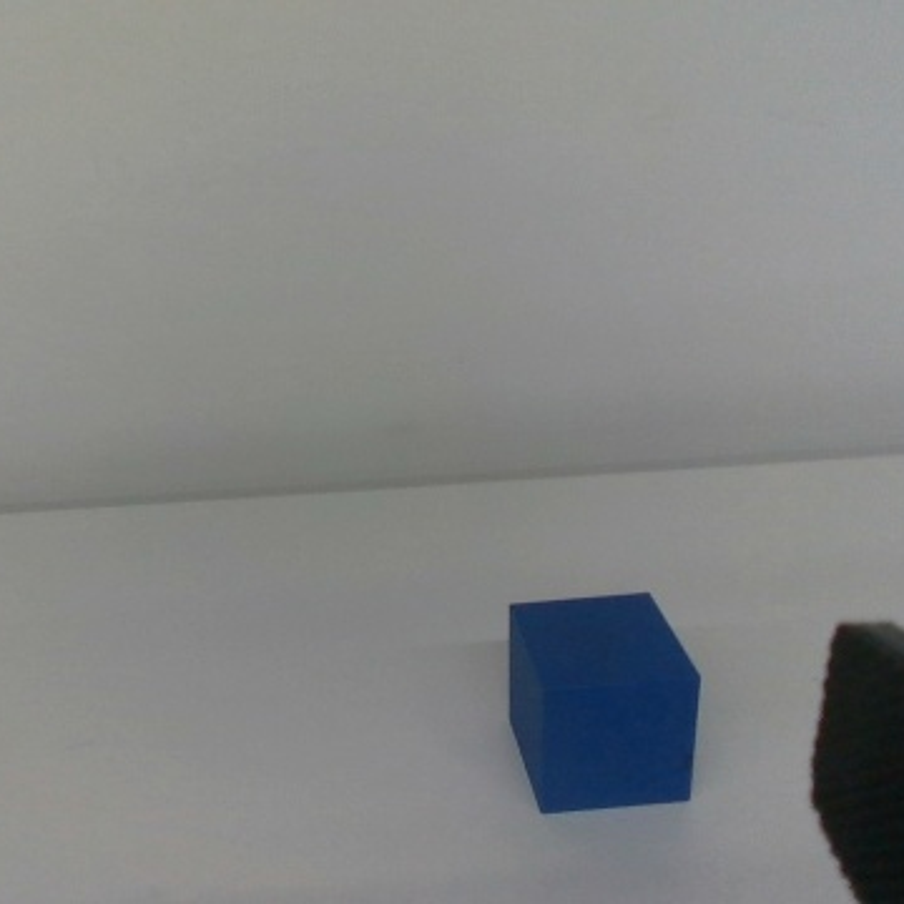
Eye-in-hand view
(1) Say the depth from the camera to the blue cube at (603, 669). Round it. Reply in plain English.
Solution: Approximately 36 cm.
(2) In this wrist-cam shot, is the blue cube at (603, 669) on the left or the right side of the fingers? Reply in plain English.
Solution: The blue cube at (603, 669)? right.
